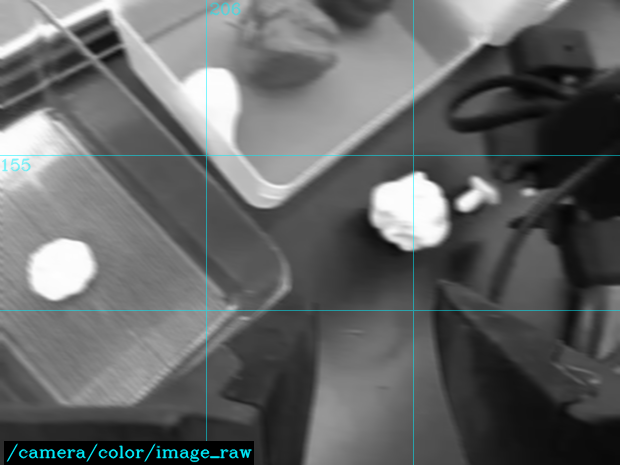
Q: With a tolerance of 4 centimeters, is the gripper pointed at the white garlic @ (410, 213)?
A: No.
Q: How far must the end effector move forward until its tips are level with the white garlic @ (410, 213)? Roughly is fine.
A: The white garlic @ (410, 213) is 25 centimeters ahead.
